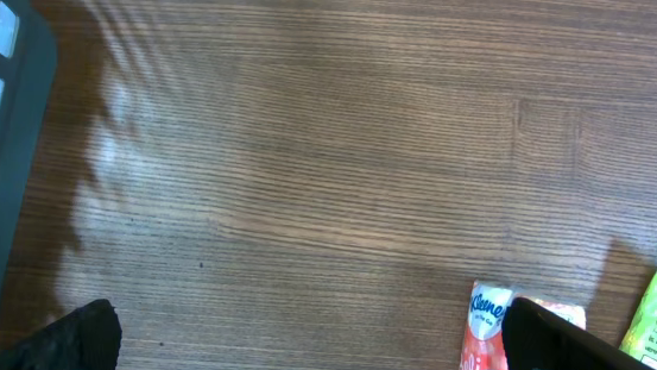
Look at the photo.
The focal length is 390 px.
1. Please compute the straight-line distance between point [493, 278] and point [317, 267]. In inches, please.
Best guess: 3.8 inches.
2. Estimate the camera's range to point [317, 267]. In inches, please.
8.2 inches from the camera.
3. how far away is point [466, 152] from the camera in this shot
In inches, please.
It's about 8.7 inches away.
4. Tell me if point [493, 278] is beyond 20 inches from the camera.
no
